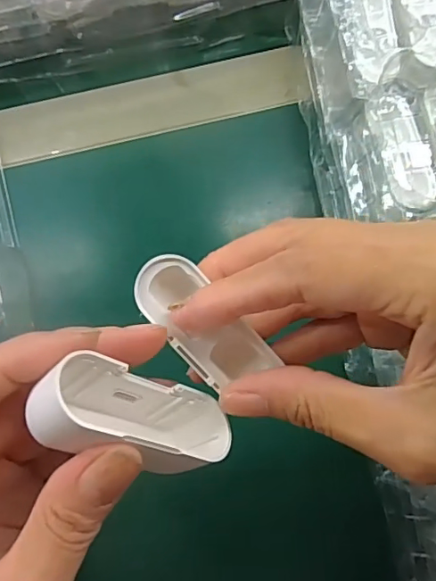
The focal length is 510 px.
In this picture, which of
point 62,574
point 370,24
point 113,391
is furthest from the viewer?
point 370,24

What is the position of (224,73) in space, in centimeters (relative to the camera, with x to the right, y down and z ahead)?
(0.4, -14.5, 33.5)

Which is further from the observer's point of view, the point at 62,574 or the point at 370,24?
the point at 370,24

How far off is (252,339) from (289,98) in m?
0.21

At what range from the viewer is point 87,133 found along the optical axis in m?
0.33

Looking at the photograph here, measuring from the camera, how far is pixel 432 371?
0.470 feet

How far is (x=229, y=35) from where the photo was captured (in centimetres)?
34.2

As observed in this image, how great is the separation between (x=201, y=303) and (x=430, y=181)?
0.539 ft

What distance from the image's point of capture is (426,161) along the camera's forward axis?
26.3cm

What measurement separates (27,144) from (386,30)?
227 millimetres

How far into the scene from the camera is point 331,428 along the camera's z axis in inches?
6.16

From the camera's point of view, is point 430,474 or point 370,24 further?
point 370,24

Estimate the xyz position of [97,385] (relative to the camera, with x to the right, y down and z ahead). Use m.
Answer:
(-0.038, 0.030, 0.161)

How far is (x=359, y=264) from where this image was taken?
5.50 inches

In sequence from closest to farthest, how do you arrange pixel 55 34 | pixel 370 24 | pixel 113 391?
pixel 113 391, pixel 370 24, pixel 55 34

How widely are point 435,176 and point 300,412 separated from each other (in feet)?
0.53

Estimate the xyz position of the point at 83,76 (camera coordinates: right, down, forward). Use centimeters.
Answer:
(-9.6, -15.3, 35.6)

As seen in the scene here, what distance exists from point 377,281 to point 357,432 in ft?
0.15

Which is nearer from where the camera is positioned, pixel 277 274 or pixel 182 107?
pixel 277 274

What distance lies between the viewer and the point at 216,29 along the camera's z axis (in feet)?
1.10

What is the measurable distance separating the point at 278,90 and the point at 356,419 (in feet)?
0.82

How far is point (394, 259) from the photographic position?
5.44 inches

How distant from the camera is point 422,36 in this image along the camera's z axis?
0.27 m
